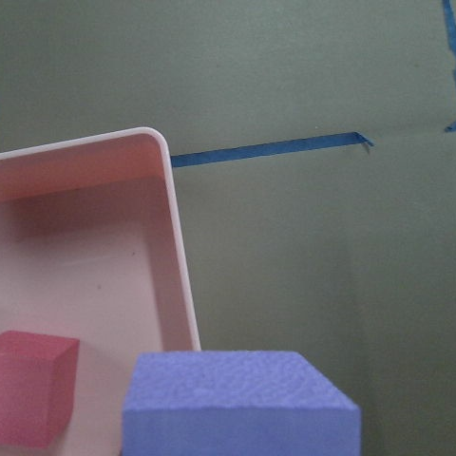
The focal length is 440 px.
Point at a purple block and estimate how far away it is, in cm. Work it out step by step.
Position in the image: (193, 403)
Edges: (124, 403), (353, 403)
Apparent size = 353 − 124 = 229 px
True size ≈ 5.0 cm
Distance = focal length × true size ÷ apparent size = 440 × 5.0 ÷ 229 = 9.6 cm
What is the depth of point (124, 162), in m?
0.321
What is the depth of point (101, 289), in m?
0.366
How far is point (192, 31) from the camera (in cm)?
37.5
